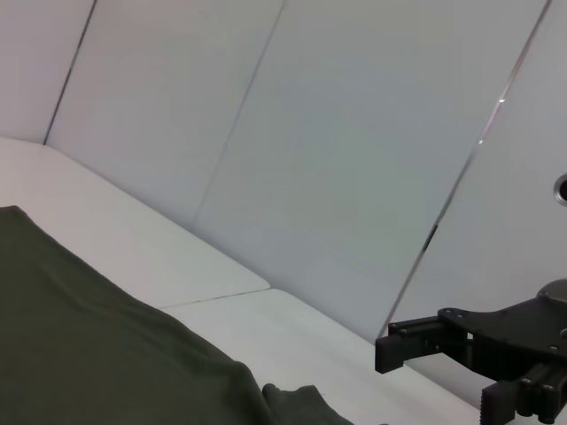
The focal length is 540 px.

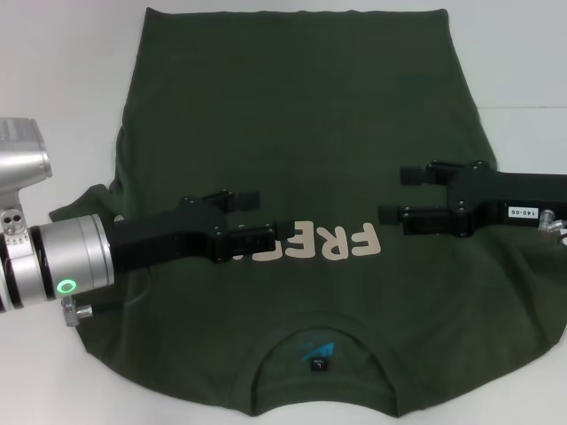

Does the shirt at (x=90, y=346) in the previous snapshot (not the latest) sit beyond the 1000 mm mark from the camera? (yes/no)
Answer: no
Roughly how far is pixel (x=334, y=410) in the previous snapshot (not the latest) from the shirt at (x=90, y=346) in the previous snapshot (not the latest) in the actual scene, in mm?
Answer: 247 mm
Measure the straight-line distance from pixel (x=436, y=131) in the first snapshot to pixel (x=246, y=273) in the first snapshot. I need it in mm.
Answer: 367 mm
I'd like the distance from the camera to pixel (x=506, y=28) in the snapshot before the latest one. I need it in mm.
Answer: 765 mm
